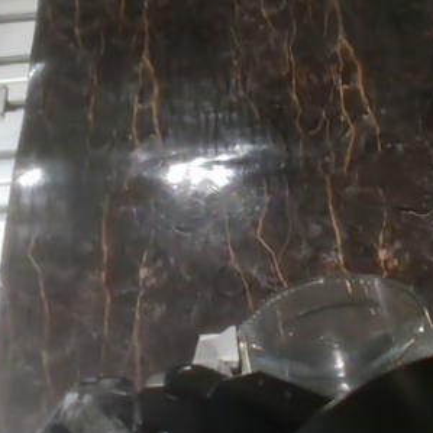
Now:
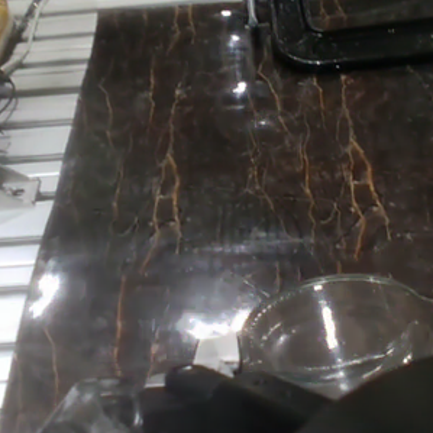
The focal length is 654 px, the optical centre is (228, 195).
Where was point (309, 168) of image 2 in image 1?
[295, 71]
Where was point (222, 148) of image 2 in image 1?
[202, 48]
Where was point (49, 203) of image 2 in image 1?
[20, 114]
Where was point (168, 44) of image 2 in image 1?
out of view
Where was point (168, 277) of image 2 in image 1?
[152, 195]
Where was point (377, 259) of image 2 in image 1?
[366, 173]
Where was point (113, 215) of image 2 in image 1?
[90, 127]
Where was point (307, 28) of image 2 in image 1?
out of view
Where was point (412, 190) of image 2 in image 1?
[403, 94]
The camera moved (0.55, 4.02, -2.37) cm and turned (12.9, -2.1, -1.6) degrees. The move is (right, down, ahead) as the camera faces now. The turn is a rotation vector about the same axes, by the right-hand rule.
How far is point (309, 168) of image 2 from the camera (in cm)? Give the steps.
Same point in image 1: (295, 71)
Lens distortion: small
Without the rotation = (295, 71) rotated by (-12.9, 2.1, 1.6) degrees = (319, 222)
Disparity in y = 222 - 168 = 54 px
Pixels from centre = 222 - 195 = 27 px
Depth = (focal length * move down - pixels from centre * move ahead) / disparity = (654 * 4.02 - 27 * (-2.37)) / 54 = (2629.08 - (-63.99)) / 54 = 2693.07 / 54 = 49.9 cm
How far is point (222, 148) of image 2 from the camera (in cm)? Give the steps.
Same point in image 1: (202, 48)
Lens distortion: small
Without the rotation = (202, 48) rotated by (-12.9, 2.1, 1.6) degrees = (228, 197)
Disparity in y = 197 - 148 = 49 px
Pixels from centre = 197 - 195 = 2 px
Depth = (focal length * move down - pixels from centre * move ahead) / disparity = (654 * 4.02 - 2 * (-2.37)) / 49 = (2629.08 - (-4.74)) / 49 = 2633.82 / 49 = 53.8 cm
